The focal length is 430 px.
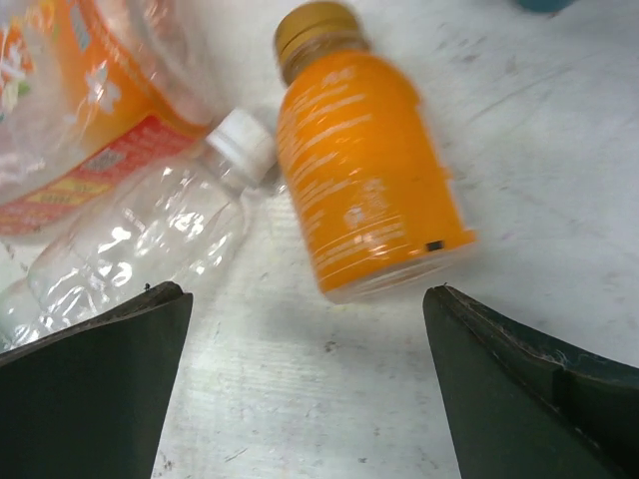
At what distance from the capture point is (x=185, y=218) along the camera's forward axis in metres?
0.213

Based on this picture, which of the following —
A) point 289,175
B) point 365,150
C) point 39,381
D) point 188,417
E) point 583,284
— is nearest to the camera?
point 39,381

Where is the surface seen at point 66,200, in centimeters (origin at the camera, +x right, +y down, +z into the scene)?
(-11.5, -1.8, 19.3)

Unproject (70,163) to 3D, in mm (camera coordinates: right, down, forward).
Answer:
(-96, -29, 164)

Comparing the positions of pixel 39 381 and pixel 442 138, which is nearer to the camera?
pixel 39 381

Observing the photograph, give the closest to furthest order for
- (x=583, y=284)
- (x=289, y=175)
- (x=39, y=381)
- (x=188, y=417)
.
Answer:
(x=39, y=381)
(x=289, y=175)
(x=583, y=284)
(x=188, y=417)

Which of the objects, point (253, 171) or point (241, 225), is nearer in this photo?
point (253, 171)

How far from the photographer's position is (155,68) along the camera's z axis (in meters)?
0.158

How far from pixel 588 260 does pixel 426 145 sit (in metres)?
0.101

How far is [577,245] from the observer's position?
7.60 inches

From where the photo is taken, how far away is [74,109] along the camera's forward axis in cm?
15.5

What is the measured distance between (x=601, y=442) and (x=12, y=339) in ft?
0.666

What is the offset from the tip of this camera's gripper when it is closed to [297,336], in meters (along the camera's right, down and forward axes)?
(-0.006, 0.029, 0.062)

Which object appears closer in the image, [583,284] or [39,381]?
[39,381]

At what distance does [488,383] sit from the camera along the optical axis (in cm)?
9.8

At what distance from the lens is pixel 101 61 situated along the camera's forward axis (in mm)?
150

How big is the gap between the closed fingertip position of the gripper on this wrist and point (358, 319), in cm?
6.5

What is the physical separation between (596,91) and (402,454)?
188mm

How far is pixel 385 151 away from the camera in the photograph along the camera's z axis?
0.476 feet

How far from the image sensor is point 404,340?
0.667 ft

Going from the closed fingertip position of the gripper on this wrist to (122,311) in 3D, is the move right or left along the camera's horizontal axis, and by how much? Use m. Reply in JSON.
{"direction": "left", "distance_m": 0.046}

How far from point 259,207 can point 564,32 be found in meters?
0.163

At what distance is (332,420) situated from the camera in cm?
20.7

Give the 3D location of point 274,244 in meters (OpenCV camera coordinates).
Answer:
(-0.022, 0.003, 0.214)

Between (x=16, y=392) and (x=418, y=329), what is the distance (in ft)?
0.551

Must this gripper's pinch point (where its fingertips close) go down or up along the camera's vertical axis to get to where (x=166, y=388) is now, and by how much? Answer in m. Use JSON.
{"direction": "down", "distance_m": 0.026}

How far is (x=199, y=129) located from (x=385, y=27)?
0.102 meters
